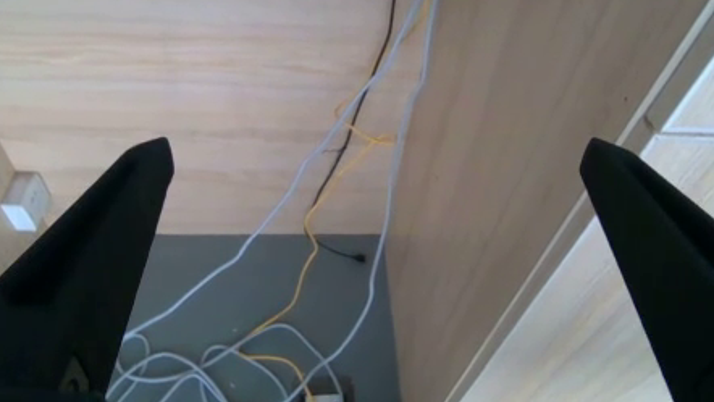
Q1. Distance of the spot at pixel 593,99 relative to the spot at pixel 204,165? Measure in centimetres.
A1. 75 centimetres.

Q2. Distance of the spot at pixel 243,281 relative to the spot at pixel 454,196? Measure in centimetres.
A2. 56 centimetres.

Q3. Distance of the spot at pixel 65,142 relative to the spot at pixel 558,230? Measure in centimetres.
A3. 84 centimetres.

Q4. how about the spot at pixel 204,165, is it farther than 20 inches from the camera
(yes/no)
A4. Yes.

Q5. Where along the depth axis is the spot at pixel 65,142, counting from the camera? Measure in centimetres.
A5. 92 centimetres.

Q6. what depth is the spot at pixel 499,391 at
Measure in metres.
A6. 0.64 metres.

